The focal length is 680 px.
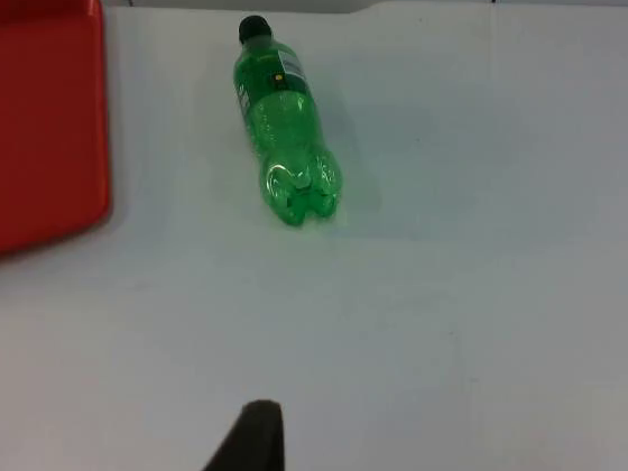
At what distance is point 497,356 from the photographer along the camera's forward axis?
43.6 cm

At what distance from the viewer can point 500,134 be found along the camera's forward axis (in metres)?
0.581

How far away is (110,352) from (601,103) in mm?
454

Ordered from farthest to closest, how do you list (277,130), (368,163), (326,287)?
(368,163) → (277,130) → (326,287)

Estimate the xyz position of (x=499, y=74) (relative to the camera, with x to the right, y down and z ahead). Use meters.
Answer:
(0.170, -0.147, 0.637)

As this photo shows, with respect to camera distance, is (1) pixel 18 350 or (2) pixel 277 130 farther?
(2) pixel 277 130

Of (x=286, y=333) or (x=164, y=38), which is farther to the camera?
(x=164, y=38)

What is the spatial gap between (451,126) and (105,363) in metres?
0.342

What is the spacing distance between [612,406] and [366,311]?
0.529 ft

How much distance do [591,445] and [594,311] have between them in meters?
0.099

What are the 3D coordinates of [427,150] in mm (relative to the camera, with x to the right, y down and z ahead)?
(94, -70, 571)

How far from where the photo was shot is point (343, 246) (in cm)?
50.5

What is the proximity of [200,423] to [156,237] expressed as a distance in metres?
0.164

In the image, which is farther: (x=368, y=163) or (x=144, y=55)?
(x=144, y=55)

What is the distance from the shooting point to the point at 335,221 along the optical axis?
20.57 inches

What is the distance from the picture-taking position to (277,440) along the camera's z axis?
0.103 m

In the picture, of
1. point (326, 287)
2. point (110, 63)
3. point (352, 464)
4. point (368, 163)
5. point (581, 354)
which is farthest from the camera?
point (110, 63)

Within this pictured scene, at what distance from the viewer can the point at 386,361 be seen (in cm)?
43.6

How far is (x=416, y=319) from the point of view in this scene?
0.458 meters

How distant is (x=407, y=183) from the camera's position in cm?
54.7

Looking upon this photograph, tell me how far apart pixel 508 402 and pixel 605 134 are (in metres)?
0.275

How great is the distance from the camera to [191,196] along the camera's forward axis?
0.548m

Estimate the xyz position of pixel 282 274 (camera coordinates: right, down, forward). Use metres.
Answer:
(-0.023, 0.028, 0.490)
